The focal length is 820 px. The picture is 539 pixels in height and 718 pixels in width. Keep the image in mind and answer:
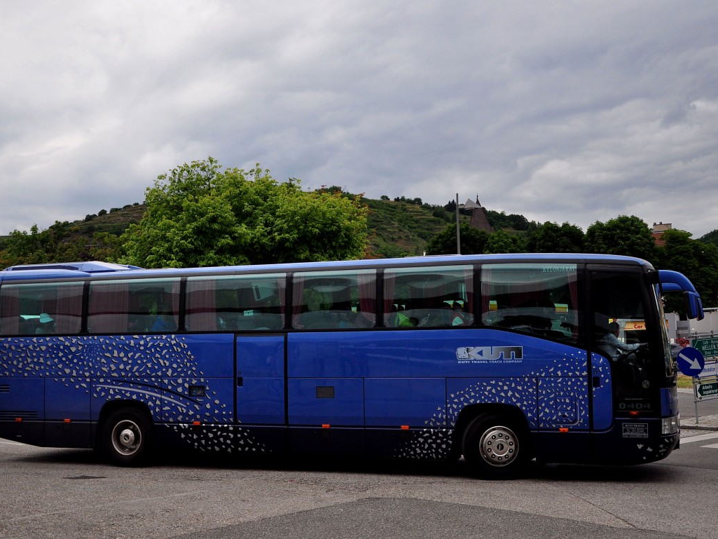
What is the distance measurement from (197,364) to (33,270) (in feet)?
12.2

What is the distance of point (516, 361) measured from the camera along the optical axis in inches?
438

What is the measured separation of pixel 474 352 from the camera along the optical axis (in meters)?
11.3

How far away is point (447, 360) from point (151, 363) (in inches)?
189

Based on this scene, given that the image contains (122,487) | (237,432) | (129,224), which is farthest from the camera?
(129,224)

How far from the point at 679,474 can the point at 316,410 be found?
17.1 feet

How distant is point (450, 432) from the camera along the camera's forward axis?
11.4 meters

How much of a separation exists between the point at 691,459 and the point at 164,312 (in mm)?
8759

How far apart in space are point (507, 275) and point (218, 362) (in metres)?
4.61

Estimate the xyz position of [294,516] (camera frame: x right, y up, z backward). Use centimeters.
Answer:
(-66, -252, -833)

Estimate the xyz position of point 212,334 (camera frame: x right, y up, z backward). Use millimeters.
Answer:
(-2258, -1005, -12618)

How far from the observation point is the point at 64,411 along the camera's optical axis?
532 inches

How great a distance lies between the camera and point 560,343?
1103 cm

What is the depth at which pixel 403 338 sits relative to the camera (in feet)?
38.1

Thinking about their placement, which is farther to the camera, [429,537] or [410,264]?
[410,264]

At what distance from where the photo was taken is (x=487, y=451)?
440 inches

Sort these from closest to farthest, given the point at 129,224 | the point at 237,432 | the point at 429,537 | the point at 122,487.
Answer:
the point at 429,537
the point at 122,487
the point at 237,432
the point at 129,224

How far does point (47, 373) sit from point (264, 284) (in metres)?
4.14

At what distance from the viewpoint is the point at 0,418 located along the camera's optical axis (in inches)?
545

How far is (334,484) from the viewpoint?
35.0ft

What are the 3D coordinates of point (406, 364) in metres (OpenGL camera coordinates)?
(0.68, -1.34, -11.56)

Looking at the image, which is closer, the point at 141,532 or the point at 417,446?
the point at 141,532
